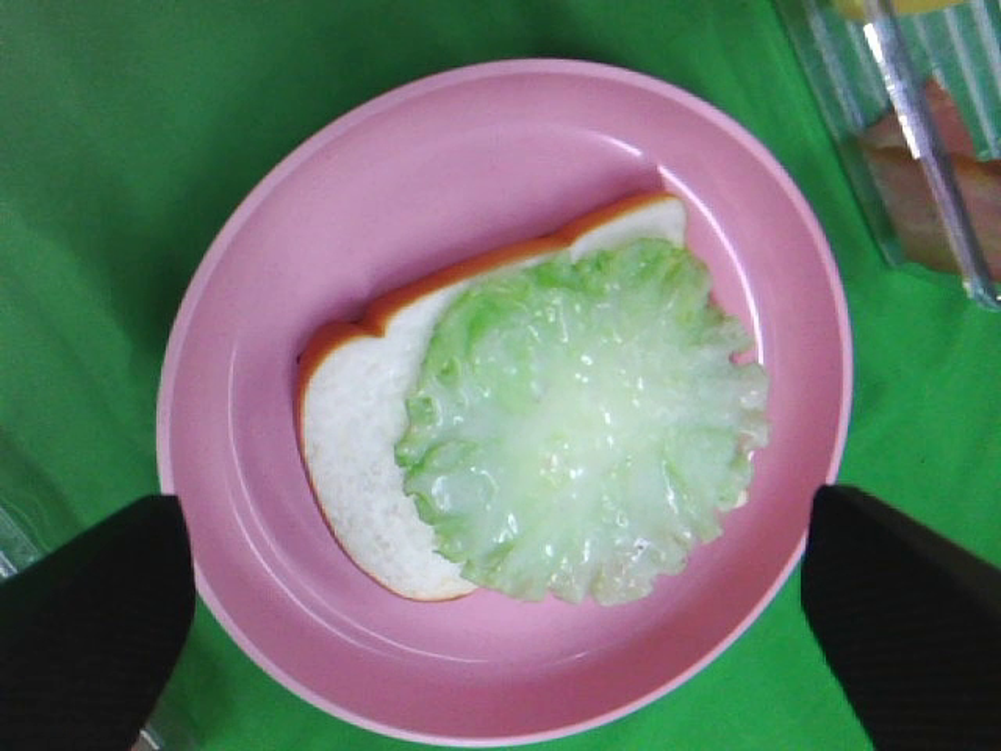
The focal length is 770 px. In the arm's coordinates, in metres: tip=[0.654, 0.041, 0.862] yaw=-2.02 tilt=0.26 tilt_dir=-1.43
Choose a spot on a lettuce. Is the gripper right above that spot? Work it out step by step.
Lettuce: at (585, 423)
Going straight down, the gripper lands at: (410, 371)
Offset right in the image ≈ 0.053 m
Offset up in the image ≈ -0.019 m
Image right, in the arm's axes = (cos(yaw), sin(yaw)) = (cos(-2.02), sin(-2.02)) = (-0.434, -0.901)
Image up, in the arm's axes = (-sin(yaw), cos(yaw)) = (0.901, -0.434)
Move = offset right × image right + offset up × image up = 0.053 × (-0.434, -0.901) + (-0.019) × (0.901, -0.434) = (-0.040, -0.040) m
Target = tip + move = (0.654, 0.041) + (-0.040, -0.040) = (0.614, 0.001) m
Distance to move = √((-0.040)² + (-0.040)²) = 0.057 m
Lined up (within 0.02 m)? 0.057 ≥ 0.02, so no
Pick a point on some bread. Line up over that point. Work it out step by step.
Bread: at (352, 454)
Going straight down, the gripper lands at: (410, 371)
Offset right in the image ≈ -0.017 m
Offset up in the image ≈ -0.025 m
Image right, in the arm's axes = (cos(yaw), sin(yaw)) = (cos(-2.02), sin(-2.02)) = (-0.434, -0.901)
Image up, in the arm's axes = (-sin(yaw), cos(yaw)) = (0.901, -0.434)
Move = offset right × image right + offset up × image up = -0.017 × (-0.434, -0.901) + (-0.025) × (0.901, -0.434) = (-0.015, 0.026) m
Target = tip + move = (0.654, 0.041) + (-0.015, 0.026) = (0.639, 0.067) m
Distance to move = √((-0.015)² + 0.026²) = 0.030 m
Already lined up (within 0.02 m)? 0.030 ≥ 0.02, so no
